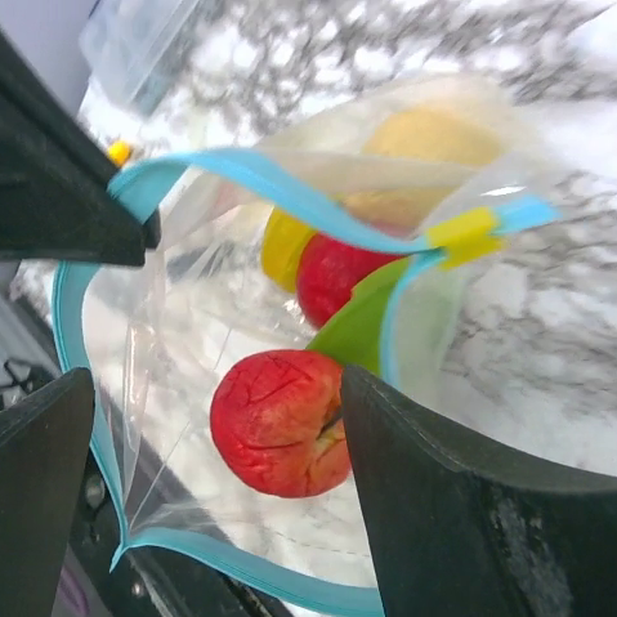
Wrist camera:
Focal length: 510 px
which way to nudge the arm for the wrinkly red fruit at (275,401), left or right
right
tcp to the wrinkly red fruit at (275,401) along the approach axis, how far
2.2 cm
